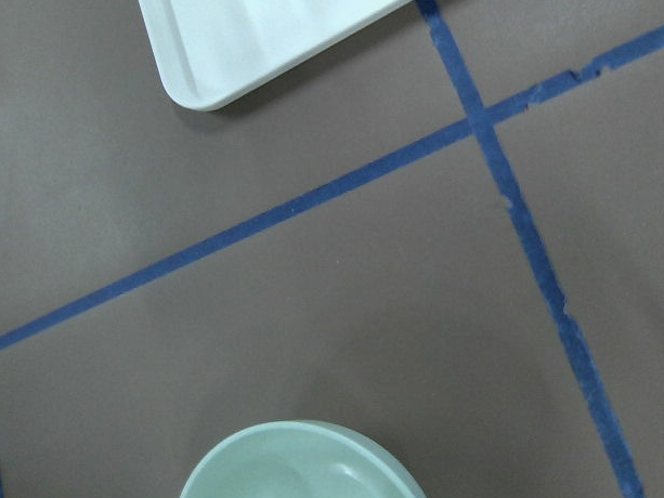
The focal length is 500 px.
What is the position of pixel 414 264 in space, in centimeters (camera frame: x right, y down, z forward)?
(4.4, 0.8, 26.5)

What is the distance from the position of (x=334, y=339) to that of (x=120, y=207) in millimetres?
175

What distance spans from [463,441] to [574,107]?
0.17m

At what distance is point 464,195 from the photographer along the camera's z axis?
25.8 cm

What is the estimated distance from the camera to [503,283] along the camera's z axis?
0.25m

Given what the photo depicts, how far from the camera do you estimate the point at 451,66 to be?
264 mm

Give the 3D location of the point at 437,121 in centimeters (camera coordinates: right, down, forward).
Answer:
(5.6, -6.8, 26.5)

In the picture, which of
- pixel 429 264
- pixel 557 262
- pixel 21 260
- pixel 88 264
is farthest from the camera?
pixel 21 260

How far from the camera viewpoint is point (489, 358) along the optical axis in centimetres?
24.8

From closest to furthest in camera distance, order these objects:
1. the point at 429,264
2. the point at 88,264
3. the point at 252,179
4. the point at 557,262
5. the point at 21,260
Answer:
the point at 557,262
the point at 429,264
the point at 252,179
the point at 88,264
the point at 21,260

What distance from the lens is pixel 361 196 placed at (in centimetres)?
27.8

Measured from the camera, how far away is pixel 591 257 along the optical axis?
0.770 ft

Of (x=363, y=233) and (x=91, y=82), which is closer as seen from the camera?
(x=363, y=233)

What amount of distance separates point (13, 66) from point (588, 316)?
0.43 meters

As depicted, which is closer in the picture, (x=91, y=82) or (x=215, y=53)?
(x=215, y=53)

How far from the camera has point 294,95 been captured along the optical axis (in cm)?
29.7

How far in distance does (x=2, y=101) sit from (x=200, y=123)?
0.619 feet

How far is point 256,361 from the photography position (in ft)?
0.97

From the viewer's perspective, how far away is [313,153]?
0.29m

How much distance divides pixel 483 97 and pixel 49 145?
306 millimetres

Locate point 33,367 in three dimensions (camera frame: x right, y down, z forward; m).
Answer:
(-0.213, 0.085, 0.360)

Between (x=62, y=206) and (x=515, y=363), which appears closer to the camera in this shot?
(x=515, y=363)

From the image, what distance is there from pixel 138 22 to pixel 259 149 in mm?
137
